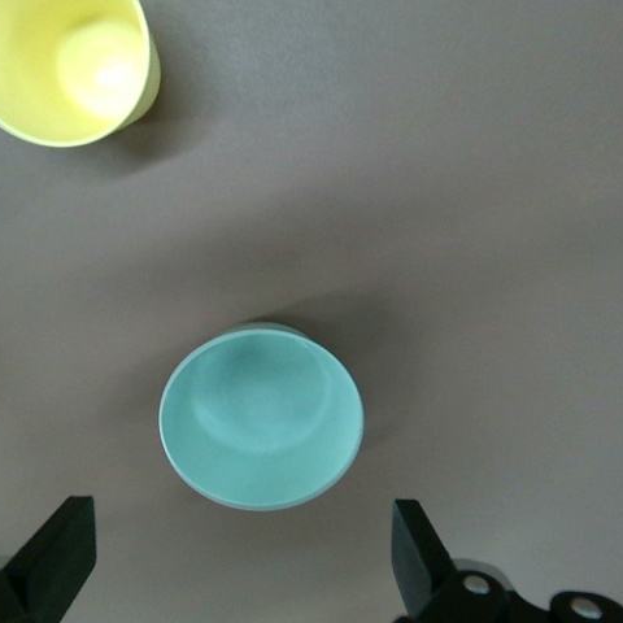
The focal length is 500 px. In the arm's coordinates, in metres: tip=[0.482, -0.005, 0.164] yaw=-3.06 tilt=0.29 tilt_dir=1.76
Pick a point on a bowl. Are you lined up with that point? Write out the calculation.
Bowl: pixel (262, 415)
Going straight down, the gripper lands at: (251, 320)
Error right in the image ≈ 0.005 m
Error up in the image ≈ -0.066 m
Image right, in the arm's axes = (cos(yaw), sin(yaw)) = (cos(-3.06), sin(-3.06)) = (-0.997, -0.082)
Image up, in the arm's axes = (-sin(yaw), cos(yaw)) = (0.082, -0.997)
Move = error right × image right + error up × image up = 0.005 × (-0.997, -0.082) + (-0.066) × (0.082, -0.997) = (-0.010, 0.065) m
New position = tip + move = (0.482, -0.005) + (-0.010, 0.065) = (0.472, 0.060) m
Length of the move = √((-0.010)² + 0.065²) = 0.066 m
Lined up (within 0.02 m)? 0.066 ≥ 0.02, so no
